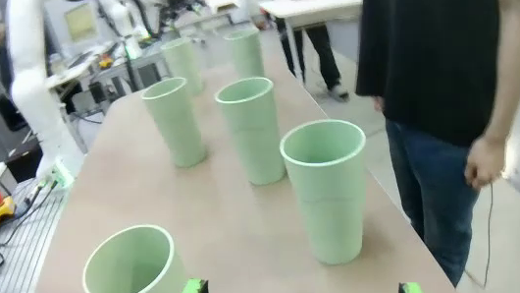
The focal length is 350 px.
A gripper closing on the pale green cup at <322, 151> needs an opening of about 8 centimeters.
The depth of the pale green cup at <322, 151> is 41 centimeters.
